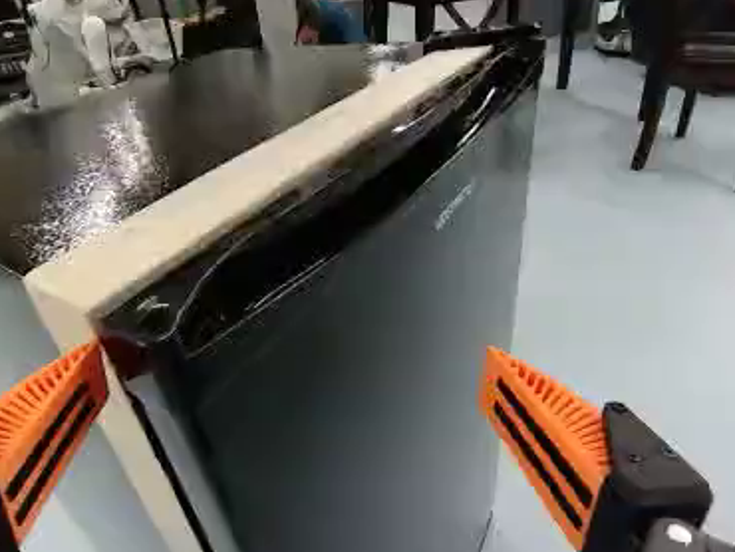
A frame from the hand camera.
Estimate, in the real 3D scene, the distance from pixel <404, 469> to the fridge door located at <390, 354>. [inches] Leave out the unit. 5.3
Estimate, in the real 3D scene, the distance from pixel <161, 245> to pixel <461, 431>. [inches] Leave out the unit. 16.9
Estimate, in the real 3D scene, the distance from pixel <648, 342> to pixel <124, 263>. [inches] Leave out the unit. 52.3
